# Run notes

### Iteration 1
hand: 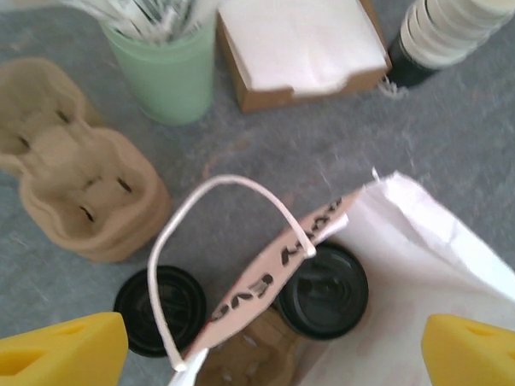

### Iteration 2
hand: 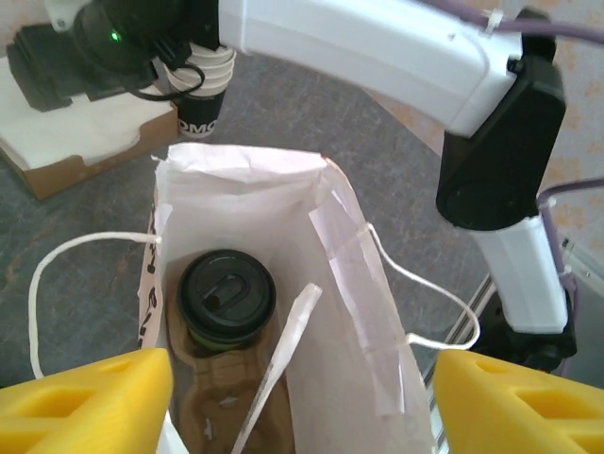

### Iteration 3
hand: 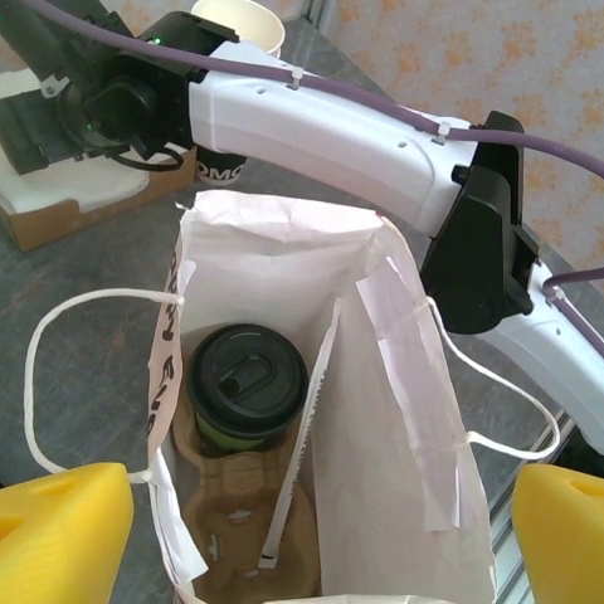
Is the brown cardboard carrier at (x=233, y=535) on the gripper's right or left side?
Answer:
left
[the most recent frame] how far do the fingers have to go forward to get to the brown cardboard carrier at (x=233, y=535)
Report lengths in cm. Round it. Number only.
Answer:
22
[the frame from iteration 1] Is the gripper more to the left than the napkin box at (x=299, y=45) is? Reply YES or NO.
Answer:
YES
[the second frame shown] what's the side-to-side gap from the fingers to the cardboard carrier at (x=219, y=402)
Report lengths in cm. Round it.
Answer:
9 left
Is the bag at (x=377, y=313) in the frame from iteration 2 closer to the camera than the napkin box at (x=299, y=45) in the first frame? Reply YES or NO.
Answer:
YES
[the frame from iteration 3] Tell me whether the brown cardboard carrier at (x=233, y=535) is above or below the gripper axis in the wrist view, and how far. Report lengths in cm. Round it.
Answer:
29 down
